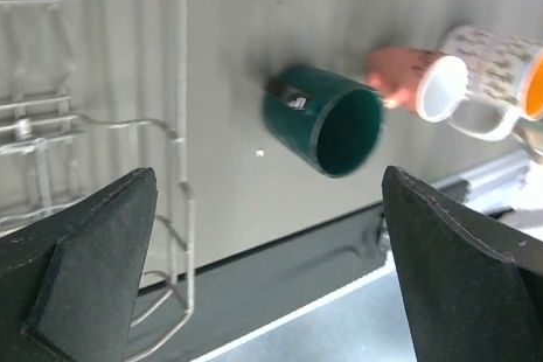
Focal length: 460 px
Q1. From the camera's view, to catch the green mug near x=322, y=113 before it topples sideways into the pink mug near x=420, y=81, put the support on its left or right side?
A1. Right.

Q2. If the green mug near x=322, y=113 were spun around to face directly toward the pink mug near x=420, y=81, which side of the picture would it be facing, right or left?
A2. Right.

